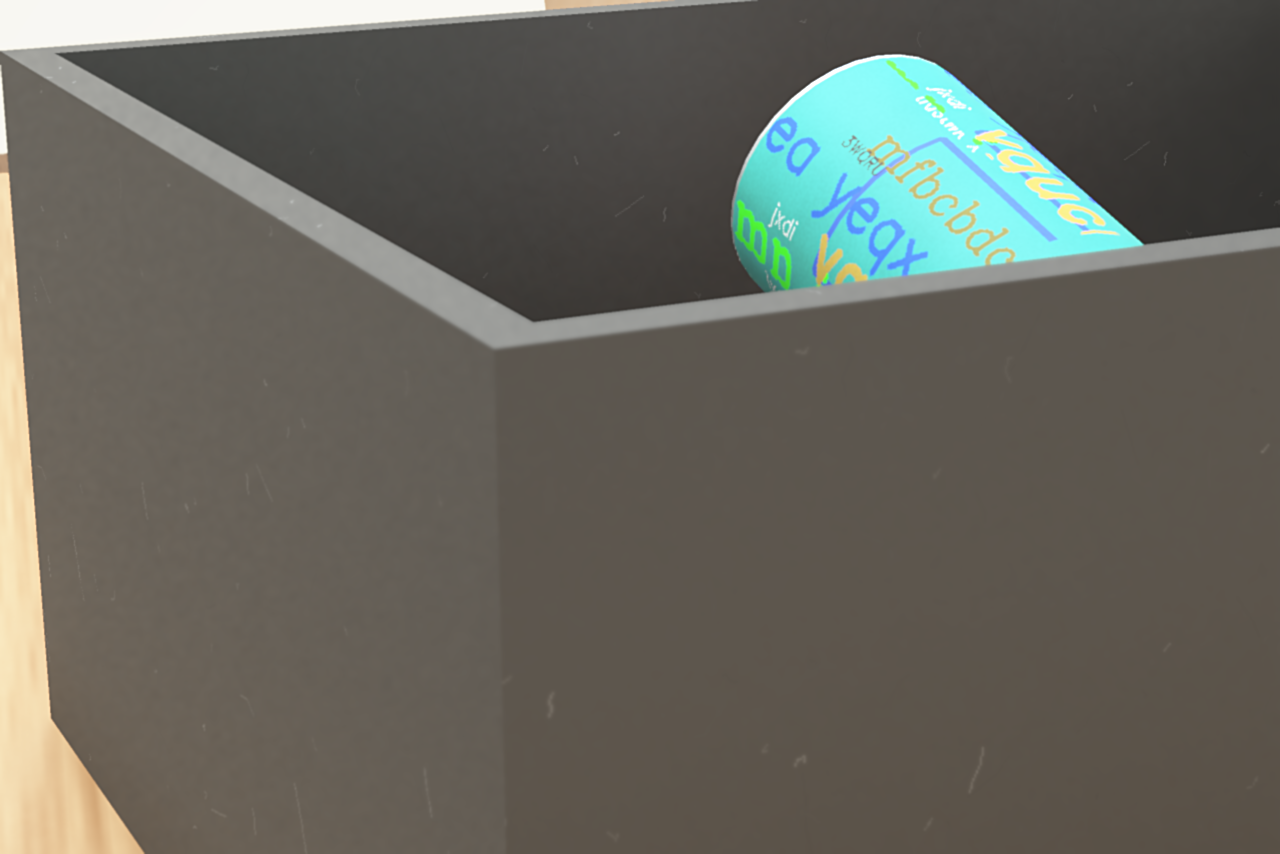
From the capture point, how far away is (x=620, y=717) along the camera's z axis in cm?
39.3

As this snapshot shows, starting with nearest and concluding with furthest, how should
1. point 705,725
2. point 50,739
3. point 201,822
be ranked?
point 705,725
point 201,822
point 50,739

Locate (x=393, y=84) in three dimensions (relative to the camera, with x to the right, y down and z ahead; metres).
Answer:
(-0.061, -0.085, 0.661)

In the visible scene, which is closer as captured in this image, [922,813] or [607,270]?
[922,813]

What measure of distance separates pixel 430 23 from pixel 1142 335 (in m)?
0.292

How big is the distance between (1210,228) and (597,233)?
20.0 cm

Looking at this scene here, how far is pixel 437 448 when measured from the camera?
0.394 meters

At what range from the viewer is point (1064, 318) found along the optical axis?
410 millimetres

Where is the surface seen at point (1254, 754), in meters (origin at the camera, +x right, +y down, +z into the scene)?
(0.104, 0.055, 0.451)

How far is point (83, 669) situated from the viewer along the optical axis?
63.4 cm

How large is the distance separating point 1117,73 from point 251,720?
0.361 metres

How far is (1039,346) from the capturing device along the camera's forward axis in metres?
0.409

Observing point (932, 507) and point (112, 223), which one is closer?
point (932, 507)

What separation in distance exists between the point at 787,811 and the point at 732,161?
1.066 ft

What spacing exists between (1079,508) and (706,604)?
6.6cm

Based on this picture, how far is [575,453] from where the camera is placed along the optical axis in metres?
0.378

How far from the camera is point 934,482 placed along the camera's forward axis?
407mm

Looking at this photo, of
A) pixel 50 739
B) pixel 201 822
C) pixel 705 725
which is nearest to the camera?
pixel 705 725

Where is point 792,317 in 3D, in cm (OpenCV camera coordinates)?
(2.2, -1.6, 38.8)

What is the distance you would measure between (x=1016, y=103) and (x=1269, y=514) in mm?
323

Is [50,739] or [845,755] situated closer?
[845,755]

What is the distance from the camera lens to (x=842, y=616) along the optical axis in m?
0.406

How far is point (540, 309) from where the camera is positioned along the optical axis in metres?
0.695
